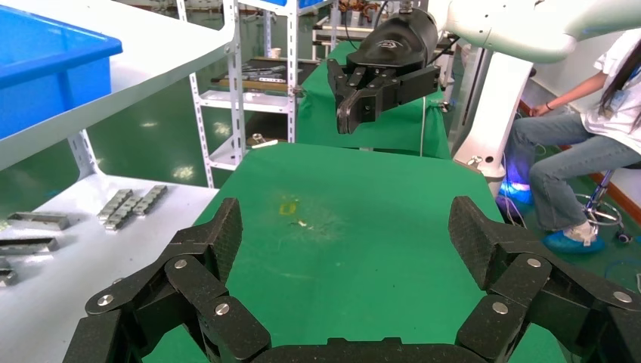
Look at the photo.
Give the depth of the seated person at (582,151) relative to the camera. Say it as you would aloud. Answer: One hundred forty-four centimetres.
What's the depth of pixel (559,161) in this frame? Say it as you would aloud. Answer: One hundred forty-nine centimetres.
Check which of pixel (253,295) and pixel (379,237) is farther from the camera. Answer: Pixel (379,237).
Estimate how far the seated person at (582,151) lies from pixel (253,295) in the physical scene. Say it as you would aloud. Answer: One hundred sixty-two centimetres.
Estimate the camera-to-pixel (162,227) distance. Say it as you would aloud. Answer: Sixty-eight centimetres.
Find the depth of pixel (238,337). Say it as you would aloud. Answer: Eight centimetres.
